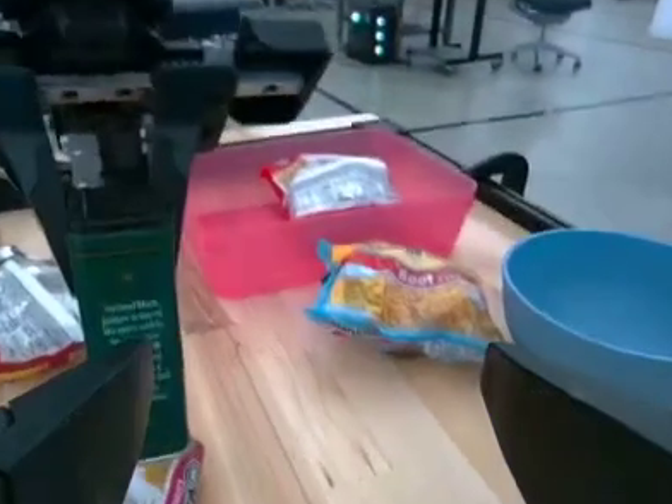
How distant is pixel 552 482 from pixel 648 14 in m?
6.930

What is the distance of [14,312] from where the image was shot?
0.371m

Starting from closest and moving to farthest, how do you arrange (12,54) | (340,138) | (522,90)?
(12,54)
(340,138)
(522,90)

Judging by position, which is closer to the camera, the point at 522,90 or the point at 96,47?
the point at 96,47

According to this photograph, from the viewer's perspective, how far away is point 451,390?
15.15 inches

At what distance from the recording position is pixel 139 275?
0.154m

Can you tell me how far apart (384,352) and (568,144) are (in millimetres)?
3361

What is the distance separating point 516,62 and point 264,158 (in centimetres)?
512.2

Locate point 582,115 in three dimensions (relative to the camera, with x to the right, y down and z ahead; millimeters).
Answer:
(1596, -891, 3894)

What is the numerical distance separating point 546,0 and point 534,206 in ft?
16.509

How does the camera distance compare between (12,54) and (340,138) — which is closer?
(12,54)

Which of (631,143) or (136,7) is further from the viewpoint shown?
(631,143)

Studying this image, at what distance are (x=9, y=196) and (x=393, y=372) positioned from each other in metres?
0.475

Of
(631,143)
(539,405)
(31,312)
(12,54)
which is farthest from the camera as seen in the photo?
(631,143)

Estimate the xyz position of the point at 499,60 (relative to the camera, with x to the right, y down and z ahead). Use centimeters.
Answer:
(143.7, -170.2, 522.3)

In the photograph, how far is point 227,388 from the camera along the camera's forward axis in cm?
37.3

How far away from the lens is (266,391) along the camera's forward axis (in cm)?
37.2

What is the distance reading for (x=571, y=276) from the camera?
437mm

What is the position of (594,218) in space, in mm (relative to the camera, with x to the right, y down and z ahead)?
(1129, -145, 2620)

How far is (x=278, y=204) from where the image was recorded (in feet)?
2.039

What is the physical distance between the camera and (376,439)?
1.125 feet

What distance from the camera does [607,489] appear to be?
3.03 inches

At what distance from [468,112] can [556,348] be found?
3.800m
